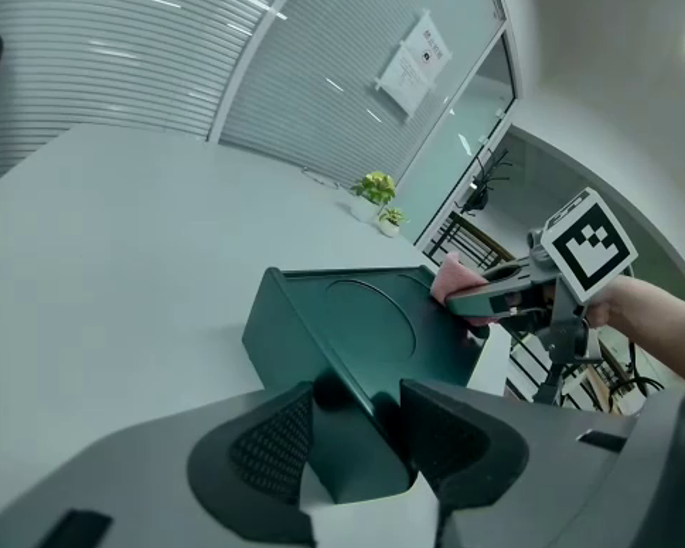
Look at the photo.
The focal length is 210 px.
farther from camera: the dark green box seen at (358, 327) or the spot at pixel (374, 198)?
For the dark green box seen at (358, 327) versus the spot at pixel (374, 198), the deeper object is the spot at pixel (374, 198).

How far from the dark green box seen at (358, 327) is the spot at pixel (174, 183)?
In the real scene, the spot at pixel (174, 183) and the dark green box seen at (358, 327) are separated by 37.6 cm, point to point.

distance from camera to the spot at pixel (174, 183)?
The spot at pixel (174, 183) sits 29.0 cm from the camera.

